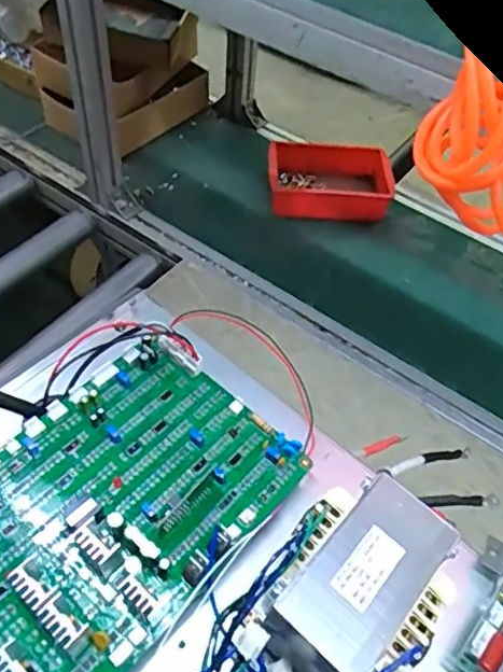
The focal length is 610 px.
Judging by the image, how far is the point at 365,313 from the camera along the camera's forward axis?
86.6cm

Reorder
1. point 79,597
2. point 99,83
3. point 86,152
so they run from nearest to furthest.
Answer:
1. point 79,597
2. point 99,83
3. point 86,152

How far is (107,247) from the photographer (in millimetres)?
965

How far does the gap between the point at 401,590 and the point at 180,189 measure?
2.584 feet

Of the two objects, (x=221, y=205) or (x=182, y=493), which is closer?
(x=182, y=493)

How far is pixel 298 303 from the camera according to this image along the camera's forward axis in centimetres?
86.3

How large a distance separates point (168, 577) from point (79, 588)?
0.169 ft

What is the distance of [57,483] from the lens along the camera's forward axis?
0.402 m

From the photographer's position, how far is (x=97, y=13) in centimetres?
73.4

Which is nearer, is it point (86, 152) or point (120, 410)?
point (120, 410)

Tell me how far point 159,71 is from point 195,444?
0.734 metres

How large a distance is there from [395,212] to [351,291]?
17.9 centimetres

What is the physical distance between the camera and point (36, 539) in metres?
0.376

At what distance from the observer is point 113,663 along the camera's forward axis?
34.1 cm

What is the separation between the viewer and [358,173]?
100.6 centimetres

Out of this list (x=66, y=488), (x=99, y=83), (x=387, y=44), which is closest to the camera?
(x=66, y=488)

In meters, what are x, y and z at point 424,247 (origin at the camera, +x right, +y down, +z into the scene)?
(0.267, -0.137, 0.922)

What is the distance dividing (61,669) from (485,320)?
71.5cm

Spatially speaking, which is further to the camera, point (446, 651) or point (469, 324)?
point (469, 324)

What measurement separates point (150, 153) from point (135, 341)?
650mm

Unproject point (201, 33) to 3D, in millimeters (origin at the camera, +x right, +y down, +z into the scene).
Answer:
(-87, -528, 1040)

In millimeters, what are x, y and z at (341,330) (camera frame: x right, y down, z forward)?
(127, -9, 847)

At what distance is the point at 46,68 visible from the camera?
38.28 inches
